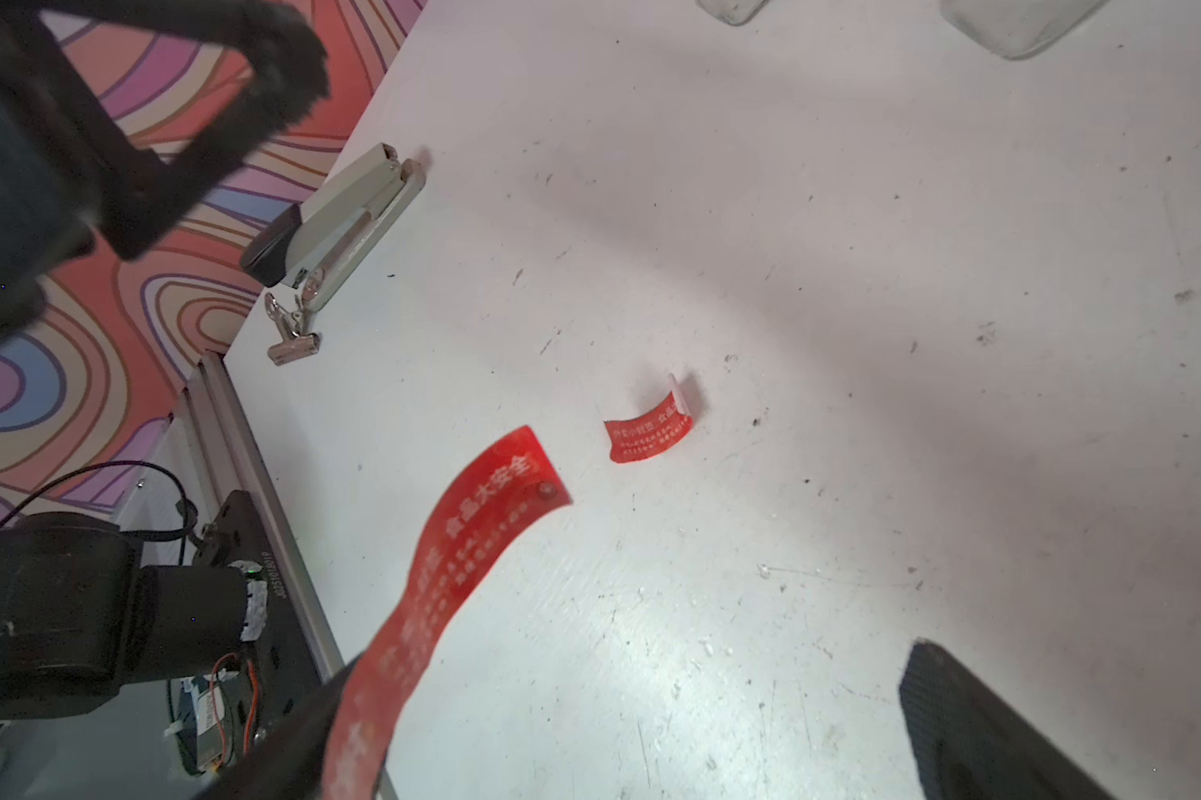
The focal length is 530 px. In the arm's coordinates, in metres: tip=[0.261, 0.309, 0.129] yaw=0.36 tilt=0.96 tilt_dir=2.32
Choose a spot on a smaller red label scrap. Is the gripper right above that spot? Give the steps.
Smaller red label scrap: pixel (650, 434)
Going straight down, the gripper lands at: (817, 645)
Gap right in the image ≈ -0.068 m
Gap up in the image ≈ 0.081 m
Image right, in the arm's axes = (cos(yaw), sin(yaw)) = (cos(0.36), sin(0.36)) = (0.936, 0.352)
Image up, in the arm's axes = (-sin(yaw), cos(yaw)) = (-0.352, 0.936)
Move = gap right × image right + gap up × image up = -0.068 × (0.936, 0.352) + 0.081 × (-0.352, 0.936) = (-0.092, 0.052) m
New position = tip + move = (0.261, 0.309) + (-0.092, 0.052) = (0.169, 0.361) m
Distance to move = √((-0.092)² + 0.052²) = 0.106 m
Lined up (within 0.02 m)? 0.106 ≥ 0.02, so no
